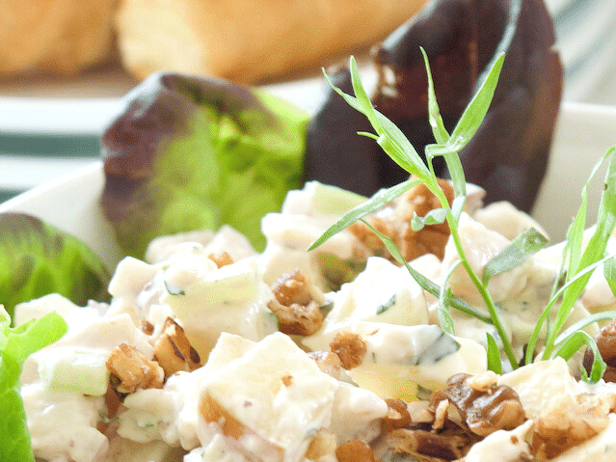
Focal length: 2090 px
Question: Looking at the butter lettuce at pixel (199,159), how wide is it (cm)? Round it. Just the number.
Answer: 5

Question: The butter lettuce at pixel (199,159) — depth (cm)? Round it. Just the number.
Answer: 48

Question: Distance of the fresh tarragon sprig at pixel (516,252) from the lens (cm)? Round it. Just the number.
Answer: 41

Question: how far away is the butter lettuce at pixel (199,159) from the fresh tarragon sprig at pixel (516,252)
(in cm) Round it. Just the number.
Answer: 11

